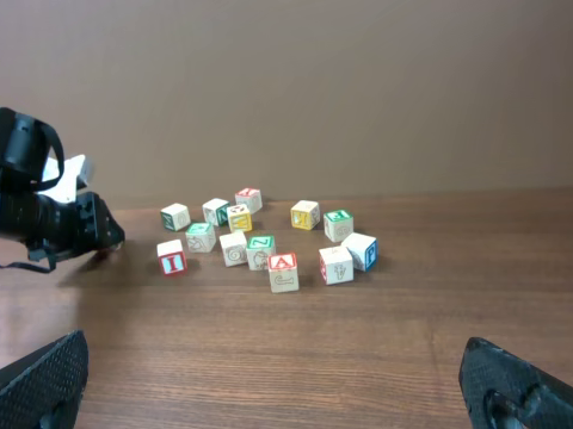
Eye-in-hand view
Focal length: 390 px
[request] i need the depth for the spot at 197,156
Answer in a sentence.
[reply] The camera is separated from the spot at 197,156 by 62.6 centimeters.
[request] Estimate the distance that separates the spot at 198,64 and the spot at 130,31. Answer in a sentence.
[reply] The Euclidean distance from the spot at 198,64 to the spot at 130,31 measures 10.8 centimeters.
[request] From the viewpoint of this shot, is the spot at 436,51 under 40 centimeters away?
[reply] no
